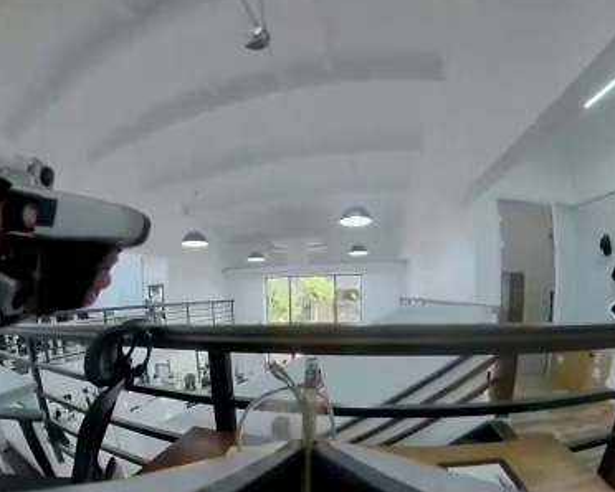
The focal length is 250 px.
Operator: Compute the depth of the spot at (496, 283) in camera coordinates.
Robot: 2.59 m
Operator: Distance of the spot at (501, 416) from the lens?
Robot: 1.43 m
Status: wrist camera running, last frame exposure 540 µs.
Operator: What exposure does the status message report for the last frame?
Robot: The last frame's exposure was 540 µs.
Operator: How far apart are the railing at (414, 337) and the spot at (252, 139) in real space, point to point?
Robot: 3.97 m
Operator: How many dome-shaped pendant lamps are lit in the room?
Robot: There are four lit dome-shaped pendant lamps.
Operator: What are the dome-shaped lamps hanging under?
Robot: The dome-shaped lamps are hanging under the white ceiling.
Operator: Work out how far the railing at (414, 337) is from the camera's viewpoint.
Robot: 0.53 m
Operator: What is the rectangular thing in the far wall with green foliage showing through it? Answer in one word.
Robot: Window
